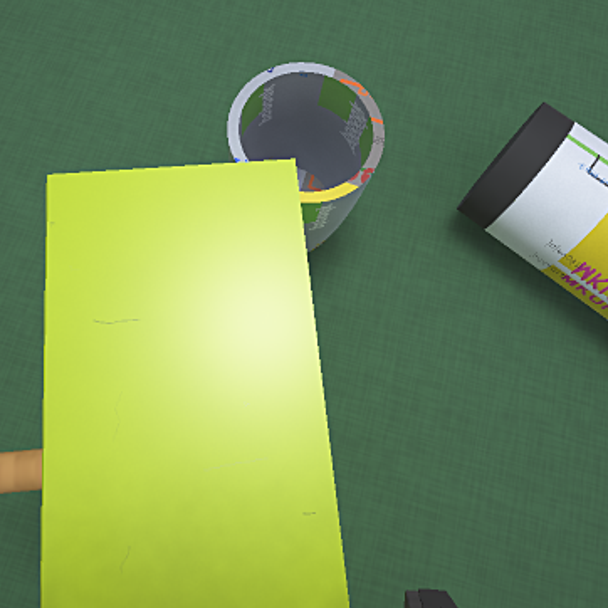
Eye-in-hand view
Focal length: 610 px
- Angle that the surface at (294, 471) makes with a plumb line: 90°
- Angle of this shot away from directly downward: 15°
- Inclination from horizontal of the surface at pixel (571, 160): 5°
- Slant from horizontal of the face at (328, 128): 87°
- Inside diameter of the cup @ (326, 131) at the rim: 2 inches
